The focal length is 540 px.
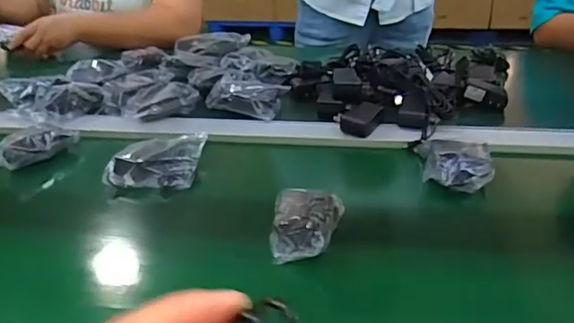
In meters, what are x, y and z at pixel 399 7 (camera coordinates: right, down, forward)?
(0.259, -0.356, 1.252)

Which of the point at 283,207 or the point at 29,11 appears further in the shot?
the point at 29,11

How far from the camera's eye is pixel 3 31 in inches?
44.59

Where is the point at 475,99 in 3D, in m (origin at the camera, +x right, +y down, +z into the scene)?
(0.311, -0.102, 0.898)

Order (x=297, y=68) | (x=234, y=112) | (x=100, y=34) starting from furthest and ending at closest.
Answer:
1. (x=100, y=34)
2. (x=297, y=68)
3. (x=234, y=112)

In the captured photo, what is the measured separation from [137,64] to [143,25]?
0.631 ft

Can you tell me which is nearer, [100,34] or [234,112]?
[234,112]

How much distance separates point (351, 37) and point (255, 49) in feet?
0.93

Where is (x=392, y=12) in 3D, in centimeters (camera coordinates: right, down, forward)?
(24.4, -34.5, 125.7)

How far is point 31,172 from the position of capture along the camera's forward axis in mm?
803

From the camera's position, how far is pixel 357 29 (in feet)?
4.17

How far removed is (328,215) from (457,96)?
40.3 cm

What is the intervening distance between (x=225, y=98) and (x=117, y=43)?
0.44 metres

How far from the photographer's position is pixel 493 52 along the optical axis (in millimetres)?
1106

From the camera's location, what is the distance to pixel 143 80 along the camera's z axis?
967 mm

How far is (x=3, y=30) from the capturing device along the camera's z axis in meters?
1.13

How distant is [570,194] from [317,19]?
82.6 cm

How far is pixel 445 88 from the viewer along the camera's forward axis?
927 millimetres

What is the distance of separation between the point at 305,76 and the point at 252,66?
0.13m

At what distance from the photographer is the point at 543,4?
1.21 m

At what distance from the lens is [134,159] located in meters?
0.73

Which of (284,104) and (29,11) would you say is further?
(29,11)

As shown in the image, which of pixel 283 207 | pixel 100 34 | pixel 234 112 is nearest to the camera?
pixel 283 207
